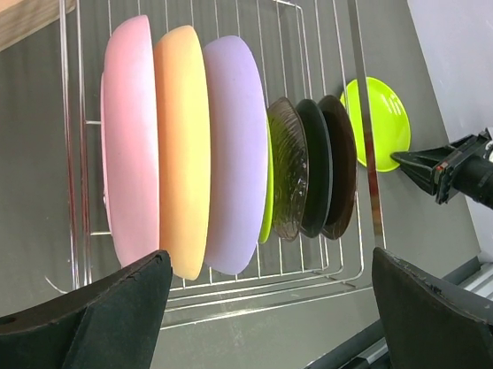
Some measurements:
The pink plate at pixel 130,97 sideways from the fingers: how far?
=> 7.6cm left
How close are the fingertips to the dark plate at pixel 317,208, distance-wise?
=> 19.1cm
Depth of the pink plate at pixel 130,97 from the viewer?
=> 18.6cm
What direction, left or right, puts the gripper in line with the rack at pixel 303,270?
=> right
Is the rack still farther away than 30cm along the line the tool tip is pointing?
=> no
